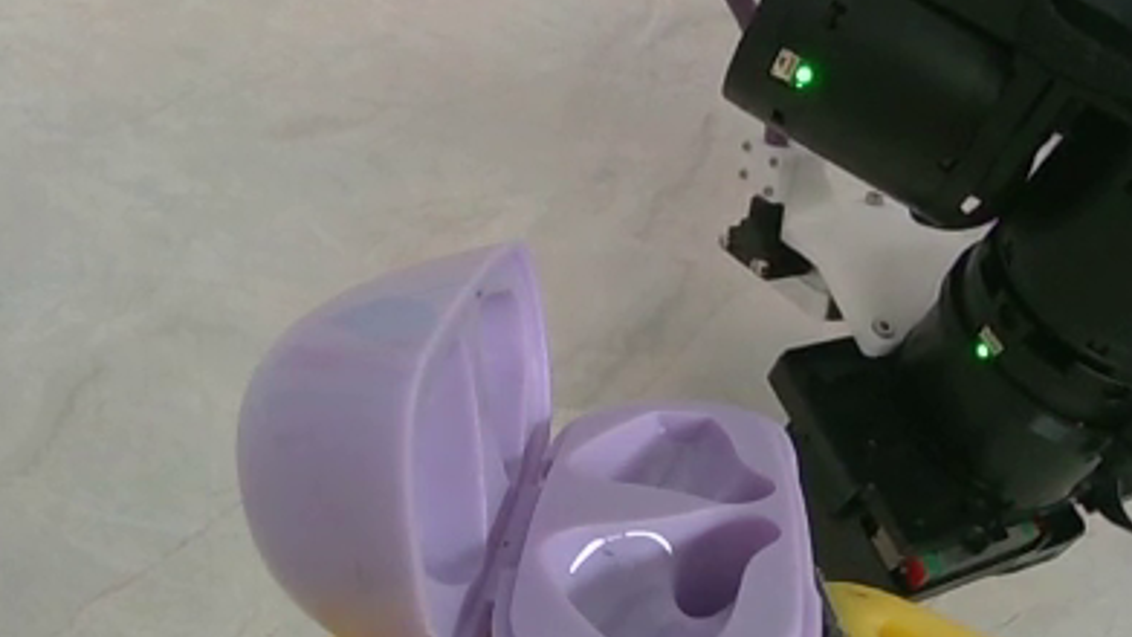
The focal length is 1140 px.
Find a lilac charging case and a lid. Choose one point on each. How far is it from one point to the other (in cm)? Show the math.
Lilac charging case: at (621, 557), depth ≈ 7.8 cm
Lid: at (395, 421), depth ≈ 6.4 cm
Difference in the image plane ≈ 1.7 cm
Depth difference = 7.8 - 6.4 = 1.4 cm
Straight-line distance = sqrt(difference in the image plane^2 + depth difference^2) = sqrt(1.7^2 + 1.4^2) = 2.2 cm
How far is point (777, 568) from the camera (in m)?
0.073
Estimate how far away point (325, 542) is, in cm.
6.6
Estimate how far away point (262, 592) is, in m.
0.312
